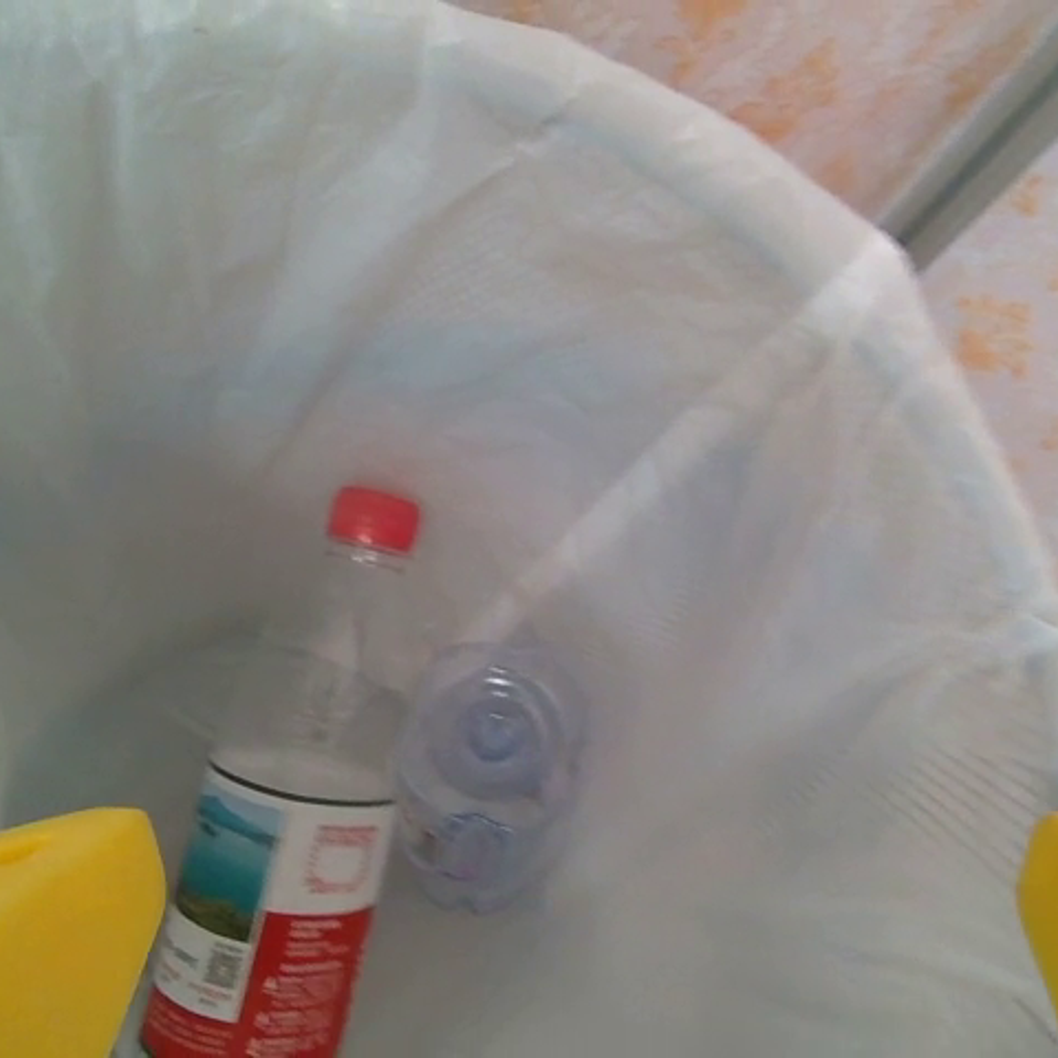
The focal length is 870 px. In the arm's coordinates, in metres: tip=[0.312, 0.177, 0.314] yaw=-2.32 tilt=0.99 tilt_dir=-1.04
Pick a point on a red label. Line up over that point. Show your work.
Red label: pixel (292, 847)
Where the gripper would land: (328, 935)
Error right in the image ≈ -0.016 m
Error up in the image ≈ 0.025 m
Image right, in the arm's axes = (cos(yaw), sin(yaw)) = (cos(-2.32), sin(-2.32)) = (-0.681, -0.732)
Image up, in the arm's axes = (-sin(yaw), cos(yaw)) = (0.732, -0.681)
Move = error right × image right + error up × image up = -0.016 × (-0.681, -0.732) + 0.025 × (0.732, -0.681) = (0.029, -0.005) m
New position = tip + move = (0.312, 0.177) + (0.029, -0.005) = (0.341, 0.172) m
Length of the move = √(0.029² + (-0.005)²) = 0.029 m
Already lined up (within 0.02 m)? 0.029 ≥ 0.02, so no
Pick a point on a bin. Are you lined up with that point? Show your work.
Bin: pixel (765, 441)
Where the gripper would land: (328, 935)
Error right in the image ≈ 0.070 m
Error up in the image ≈ 0.104 m
Image right, in the arm's axes = (cos(yaw), sin(yaw)) = (cos(-2.32), sin(-2.32)) = (-0.681, -0.732)
Image up, in the arm's axes = (-sin(yaw), cos(yaw)) = (0.732, -0.681)
Move = error right × image right + error up × image up = 0.070 × (-0.681, -0.732) + 0.104 × (0.732, -0.681) = (0.028, -0.122) m
New position = tip + move = (0.312, 0.177) + (0.028, -0.122) = (0.340, 0.055) m
Length of the move = √(0.028² + (-0.122)²) = 0.125 m
Lined up (within 0.02 m)? 0.125 ≥ 0.02, so no
